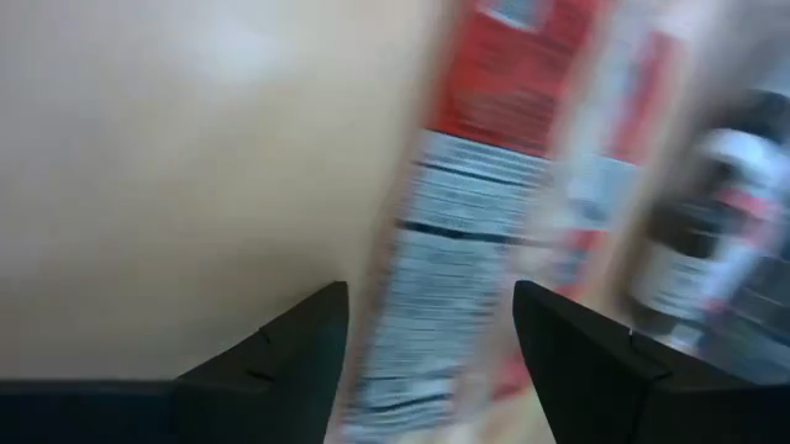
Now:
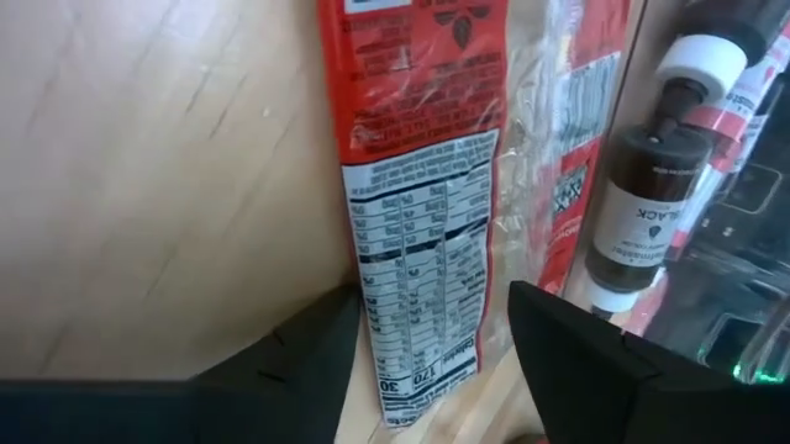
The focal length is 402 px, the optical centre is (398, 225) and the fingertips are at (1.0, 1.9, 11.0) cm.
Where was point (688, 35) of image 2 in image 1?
[725, 128]
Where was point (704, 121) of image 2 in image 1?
[732, 199]
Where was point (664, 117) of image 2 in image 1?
[703, 191]
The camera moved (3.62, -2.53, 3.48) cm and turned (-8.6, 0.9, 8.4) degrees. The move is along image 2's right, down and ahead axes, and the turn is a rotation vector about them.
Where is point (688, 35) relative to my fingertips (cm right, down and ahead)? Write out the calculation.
Match in image 1: (725, 128)
Lens distortion: small, but the shift is too small to rely on once the turn is undone
Estimated depth ≈ 15.6 cm
Right of the camera ≈ 11.4 cm
Down from the camera ≈ -7.5 cm
From the fingertips = (right, down, depth) − fingertips = (11.4, -7.5, 15.6) − (1.0, 1.9, 11.0) = (10.4, -9.4, 4.6) cm
Between the fingers? no
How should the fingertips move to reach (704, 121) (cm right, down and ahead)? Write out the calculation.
Match in image 1: (732, 199)
Lens distortion: small
Corrected for the turn = (732, 199) rotated by (8.6, -0.9, -8.4) degrees = (719, 89)
Shift in y = 89 − 121 = -32 px
Pixels from centre = 89 − 225 = -136 px
Depth = (focal length × move down − pixels from centre × move ahead) ÷ shift = (402 × (-2.53) − (-136) × 3.48) ÷ (-32) = (-1017.06 − (-473.28)) ÷ (-32) = -543.78 ÷ (-32) = 17.0 cm
Right of the camera ≈ 13.1 cm
Down from the camera ≈ -4.5 cm
From the fingertips = (right, down, depth) − fingertips = (13.1, -4.5, 17.0) − (1.0, 1.9, 11.0) = (12.1, -6.4, 6.0) cm
Between the fingers? no
